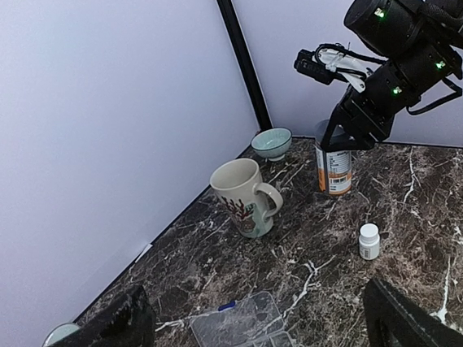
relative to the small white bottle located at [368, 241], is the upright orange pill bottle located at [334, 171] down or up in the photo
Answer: Up
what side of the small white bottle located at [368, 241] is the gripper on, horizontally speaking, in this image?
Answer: Left
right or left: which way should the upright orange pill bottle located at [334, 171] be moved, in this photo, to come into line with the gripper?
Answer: Left
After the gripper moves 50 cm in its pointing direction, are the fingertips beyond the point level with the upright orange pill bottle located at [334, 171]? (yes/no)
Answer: Yes
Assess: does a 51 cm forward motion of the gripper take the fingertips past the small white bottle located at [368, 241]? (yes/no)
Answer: Yes
